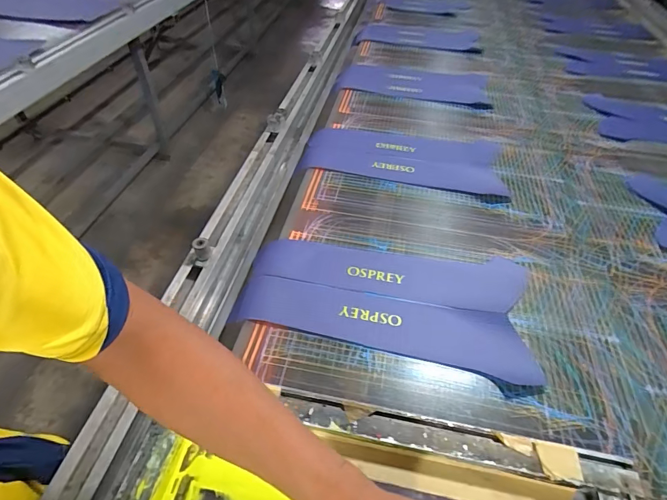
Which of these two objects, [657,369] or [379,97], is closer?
[657,369]

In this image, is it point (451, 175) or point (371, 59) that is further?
point (371, 59)

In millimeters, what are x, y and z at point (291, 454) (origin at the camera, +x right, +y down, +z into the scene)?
(-32, 158, 297)

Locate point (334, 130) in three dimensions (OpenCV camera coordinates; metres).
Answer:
(0.003, -0.296, 0.951)

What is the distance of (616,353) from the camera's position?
21.76 inches

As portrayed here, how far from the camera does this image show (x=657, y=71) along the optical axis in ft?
4.042

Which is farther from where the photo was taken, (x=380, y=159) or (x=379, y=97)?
(x=379, y=97)

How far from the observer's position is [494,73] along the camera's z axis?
1.219m

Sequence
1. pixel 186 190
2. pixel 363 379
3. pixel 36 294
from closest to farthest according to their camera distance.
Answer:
pixel 36 294, pixel 363 379, pixel 186 190

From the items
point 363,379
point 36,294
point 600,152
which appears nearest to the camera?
point 36,294

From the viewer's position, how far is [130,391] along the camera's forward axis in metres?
0.296

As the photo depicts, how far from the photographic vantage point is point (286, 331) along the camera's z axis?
562 millimetres

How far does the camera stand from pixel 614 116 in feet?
3.368

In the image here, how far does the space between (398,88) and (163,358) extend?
1.082m

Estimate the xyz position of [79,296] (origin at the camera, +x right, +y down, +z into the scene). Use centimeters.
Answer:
(-16.3, 3.0, 24.6)

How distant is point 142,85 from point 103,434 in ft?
8.271

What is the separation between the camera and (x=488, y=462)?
1.401 feet

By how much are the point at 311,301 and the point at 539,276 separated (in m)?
0.387

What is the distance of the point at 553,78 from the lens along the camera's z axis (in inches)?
47.34

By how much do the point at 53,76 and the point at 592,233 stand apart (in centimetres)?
190.8

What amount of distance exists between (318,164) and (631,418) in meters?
0.709

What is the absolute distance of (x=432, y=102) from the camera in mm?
1099

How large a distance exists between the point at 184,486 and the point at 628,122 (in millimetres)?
1240
